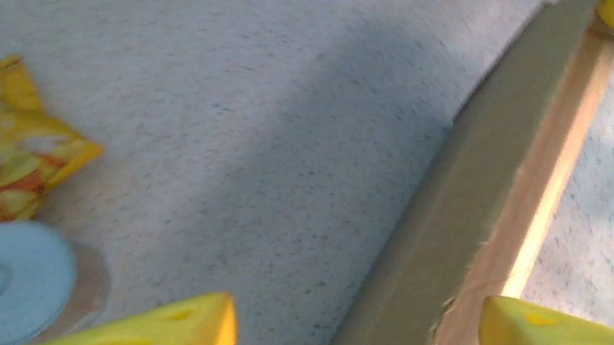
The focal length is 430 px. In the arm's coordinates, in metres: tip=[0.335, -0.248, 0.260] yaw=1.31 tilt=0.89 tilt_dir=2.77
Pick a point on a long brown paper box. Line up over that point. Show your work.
Long brown paper box: pixel (552, 84)
Going straight down, the gripper lands at: (312, 339)
Gap right in the image ≈ 0.102 m
Gap up in the image ≈ 0.110 m
Image right, in the arm's axes = (cos(yaw), sin(yaw)) = (cos(1.31), sin(1.31)) = (0.258, 0.966)
Image up, in the arm's axes = (-sin(yaw), cos(yaw)) = (-0.966, 0.258)
Move = gap right × image right + gap up × image up = 0.102 × (0.258, 0.966) + 0.110 × (-0.966, 0.258) = (-0.080, 0.127) m
Target = tip + move = (0.335, -0.248) + (-0.080, 0.127) = (0.255, -0.121) m
Length of the move = √((-0.080)² + 0.127²) = 0.150 m
Lined up before moving (within 0.02 m)? 0.150 ≥ 0.02, so no
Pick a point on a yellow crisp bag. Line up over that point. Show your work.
Yellow crisp bag: pixel (42, 151)
Going straight down, the gripper lands at: (312, 339)
Gap right in the image ≈ -0.204 m
Gap up in the image ≈ 0.124 m
Image right, in the arm's axes = (cos(yaw), sin(yaw)) = (cos(1.31), sin(1.31)) = (0.258, 0.966)
Image up, in the arm's axes = (-sin(yaw), cos(yaw)) = (-0.966, 0.258)
Move = gap right × image right + gap up × image up = -0.204 × (0.258, 0.966) + 0.124 × (-0.966, 0.258) = (-0.172, -0.165) m
Target = tip + move = (0.335, -0.248) + (-0.172, -0.165) = (0.163, -0.413) m
Length of the move = √((-0.172)² + (-0.165)²) = 0.238 m
Lined up before moving (within 0.02 m)? 0.238 ≥ 0.02, so no
